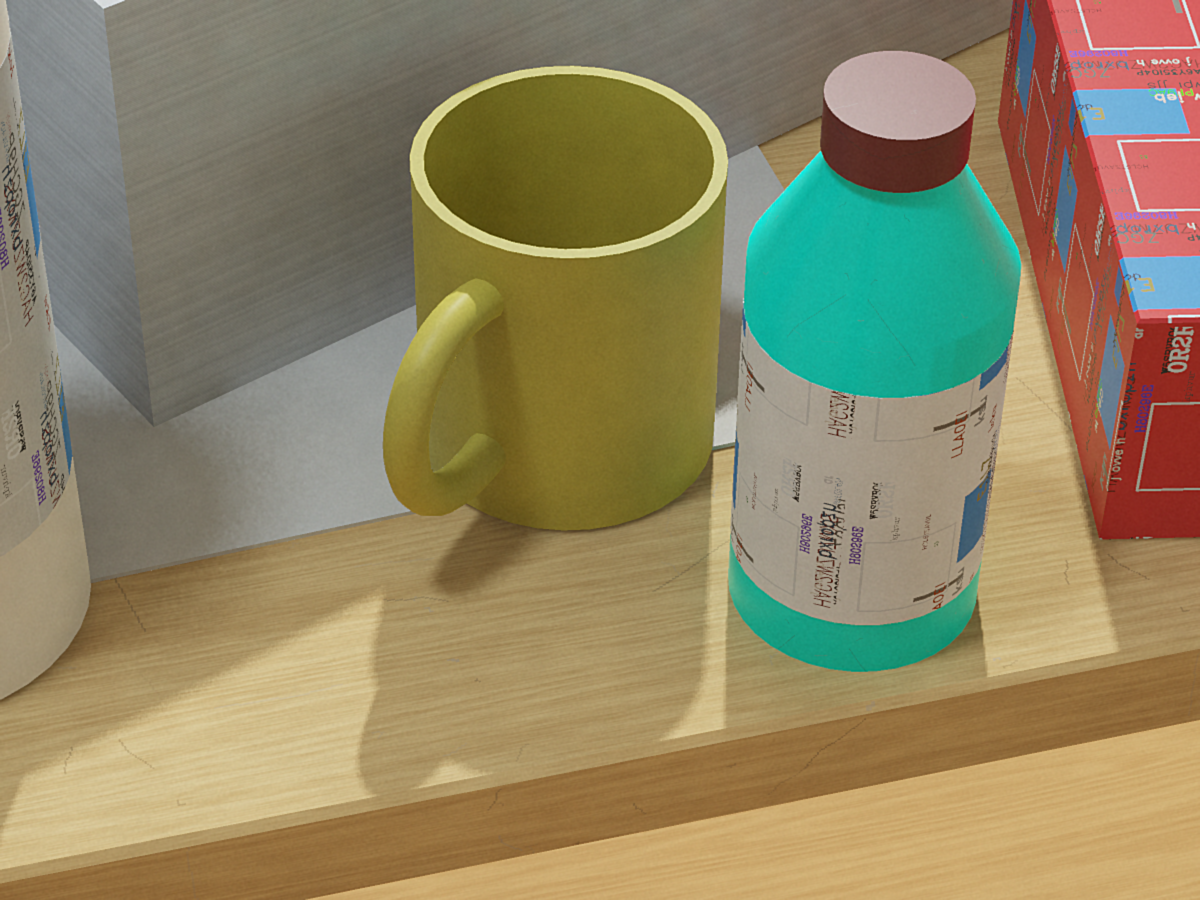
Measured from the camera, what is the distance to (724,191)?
657 millimetres

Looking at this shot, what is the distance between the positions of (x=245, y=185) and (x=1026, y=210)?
0.21 meters

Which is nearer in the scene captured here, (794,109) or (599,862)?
(794,109)

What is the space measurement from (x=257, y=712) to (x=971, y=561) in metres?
0.16

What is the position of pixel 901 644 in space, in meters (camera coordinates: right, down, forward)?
(0.066, 0.043, 0.654)

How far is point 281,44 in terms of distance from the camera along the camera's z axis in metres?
0.67

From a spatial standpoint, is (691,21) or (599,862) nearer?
(691,21)

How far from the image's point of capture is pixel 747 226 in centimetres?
77.3

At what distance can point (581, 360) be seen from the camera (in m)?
0.65

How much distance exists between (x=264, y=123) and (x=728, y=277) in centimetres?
13.8

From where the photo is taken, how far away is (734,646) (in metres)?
0.66

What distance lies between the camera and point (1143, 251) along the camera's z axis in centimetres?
66.2

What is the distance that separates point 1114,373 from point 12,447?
9.62 inches

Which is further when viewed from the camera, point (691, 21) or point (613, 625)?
point (691, 21)

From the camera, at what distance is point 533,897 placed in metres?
1.51

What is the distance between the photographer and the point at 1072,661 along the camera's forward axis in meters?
0.66

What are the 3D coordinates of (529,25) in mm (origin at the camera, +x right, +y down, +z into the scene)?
(-17, -103, 718)
